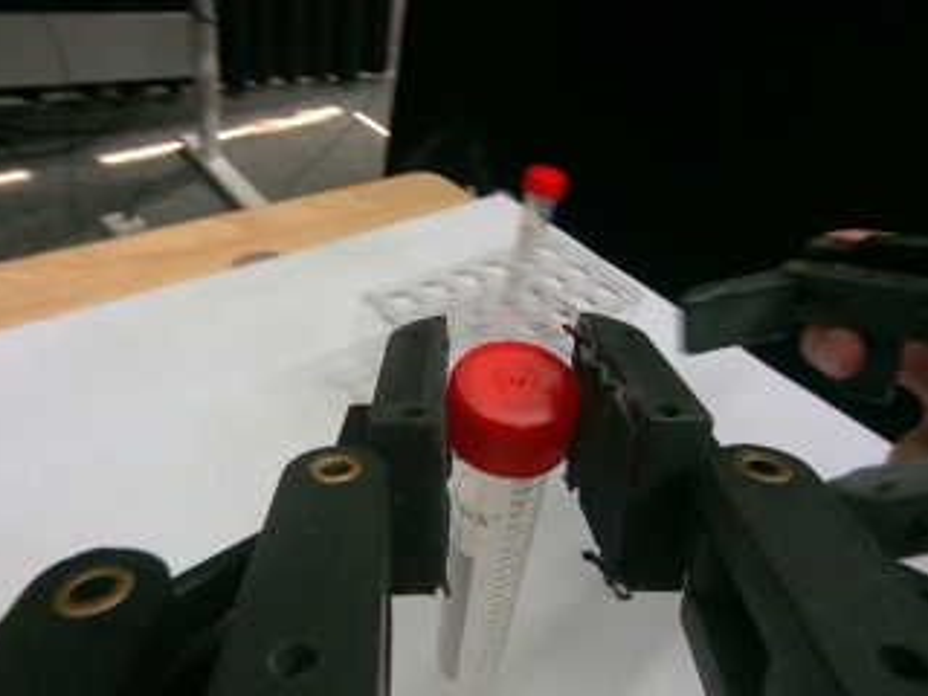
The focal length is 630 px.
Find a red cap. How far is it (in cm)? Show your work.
Pixel: (514, 390)
Endpoints: (513, 343), (513, 477)
Apparent size = 477 - 343 = 134 px
Real size: about 1.9 cm
Depth = focal length * real size / apparent size = 630 * 1.9 / 134 = 8.9 cm
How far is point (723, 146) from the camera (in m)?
0.955
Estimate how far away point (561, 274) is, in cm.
37.9
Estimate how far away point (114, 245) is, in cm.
47.0
